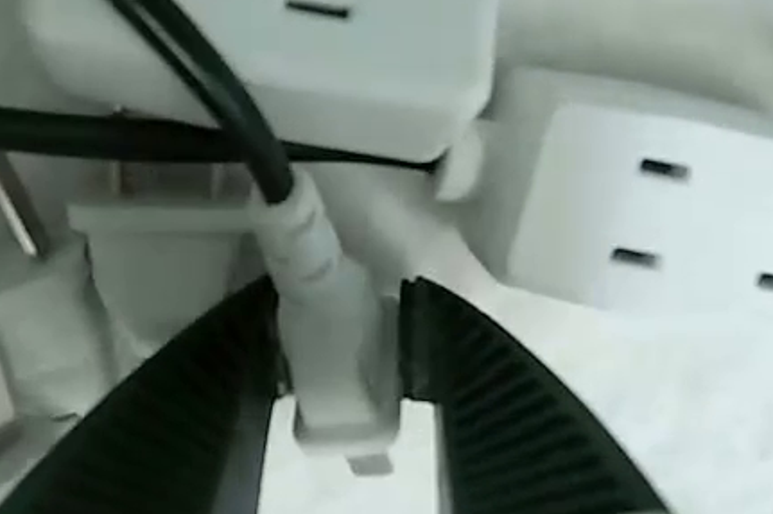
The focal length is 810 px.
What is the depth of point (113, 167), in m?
0.113
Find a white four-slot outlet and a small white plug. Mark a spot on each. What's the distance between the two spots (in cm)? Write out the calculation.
White four-slot outlet: at (678, 219), depth ≈ 10.8 cm
Small white plug: at (323, 307), depth ≈ 10.6 cm
Offset across the image ≈ 4.8 cm
Depth offset = 10.8 − 10.6 = 0.2 cm
Straight-line distance = √(offset across the image² + depth offset²) = √(4.8² + 0.2²) = 4.8 cm
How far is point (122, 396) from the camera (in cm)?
9.9
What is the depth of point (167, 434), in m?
0.095
